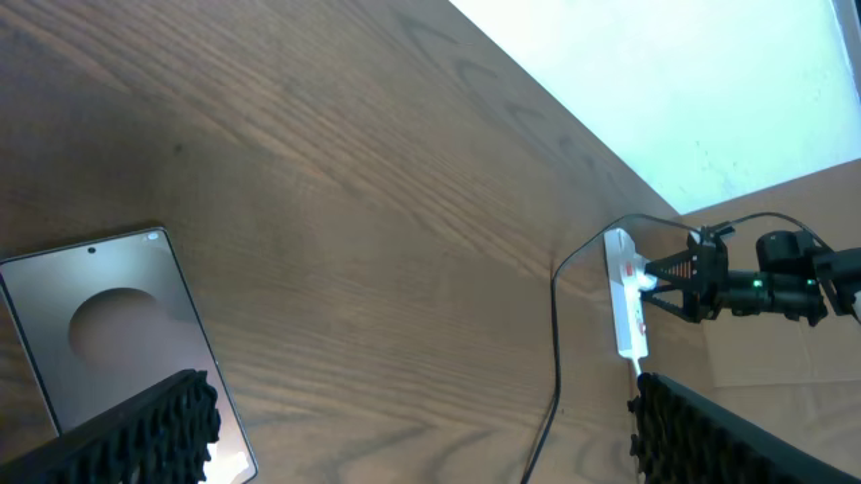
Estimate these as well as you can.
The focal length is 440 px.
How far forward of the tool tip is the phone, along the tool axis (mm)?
122 mm
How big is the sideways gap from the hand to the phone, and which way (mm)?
Left 178 mm
